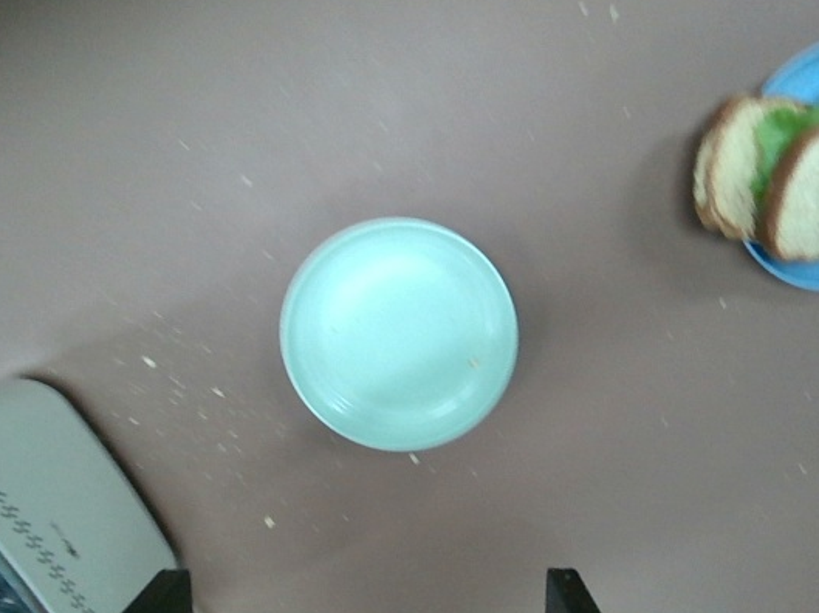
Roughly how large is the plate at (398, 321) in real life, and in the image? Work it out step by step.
Physical span ≈ 20.4 cm
Opposite edges: (315, 251), (482, 418)
Apparent span = √((482 - 315)² + (418 - 251)²) = 236 px
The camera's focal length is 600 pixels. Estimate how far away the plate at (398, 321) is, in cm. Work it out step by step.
Distance from the camera = focal length · physical span / apparent span = 600 · 20.4 / 236 = 51.9 cm
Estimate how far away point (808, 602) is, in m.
0.61
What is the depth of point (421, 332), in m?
0.52
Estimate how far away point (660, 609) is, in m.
0.61
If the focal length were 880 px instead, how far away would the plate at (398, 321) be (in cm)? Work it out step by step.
Distance from the camera = focal length · physical span / apparent span = 880 · 20.4 / 236 = 76.1 cm
